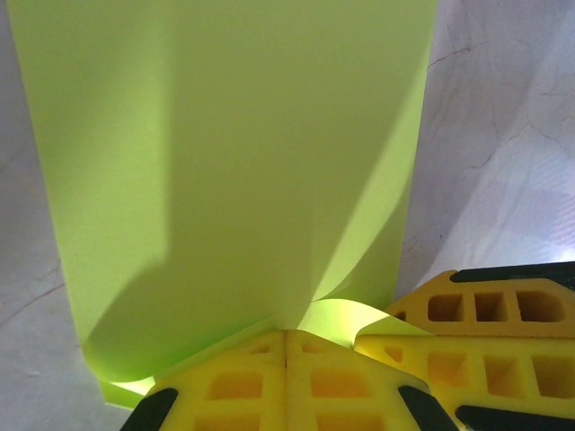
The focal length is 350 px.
[request] is the camera less than 8 cm away from the point at column 491, row 210
[reply] no
[request] The point at column 138, row 356 is how far from the camera?
[reply] around 7 cm
[request] Check if the point at column 129, row 248 is closer to camera than the point at column 446, row 182.
[reply] yes
[request] Range to the point at column 510, row 149?
[reply] around 17 cm
